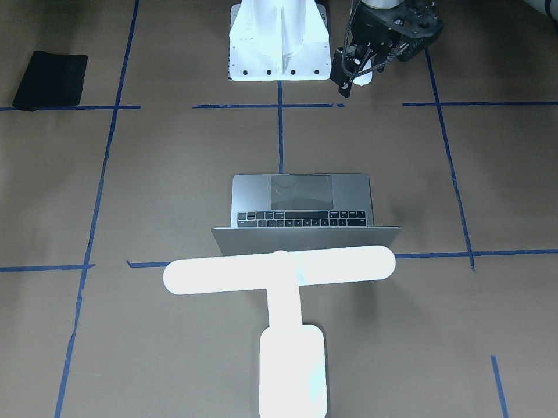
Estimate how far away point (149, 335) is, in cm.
76.3
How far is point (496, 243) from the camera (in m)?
0.88
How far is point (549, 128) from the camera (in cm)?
101.2
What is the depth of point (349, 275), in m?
0.48
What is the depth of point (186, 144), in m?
0.94
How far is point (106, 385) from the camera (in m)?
0.73
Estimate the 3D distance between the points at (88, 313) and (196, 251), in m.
0.23
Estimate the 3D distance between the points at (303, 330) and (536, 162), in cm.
80.2
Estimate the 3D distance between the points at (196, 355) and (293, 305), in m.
0.40
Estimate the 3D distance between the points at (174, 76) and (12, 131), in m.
0.39
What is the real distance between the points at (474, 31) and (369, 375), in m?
0.97
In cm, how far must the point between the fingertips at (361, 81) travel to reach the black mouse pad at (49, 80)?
79.5
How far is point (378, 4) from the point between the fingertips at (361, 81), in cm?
17.9
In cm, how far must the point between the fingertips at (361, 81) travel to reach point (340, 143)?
25.8
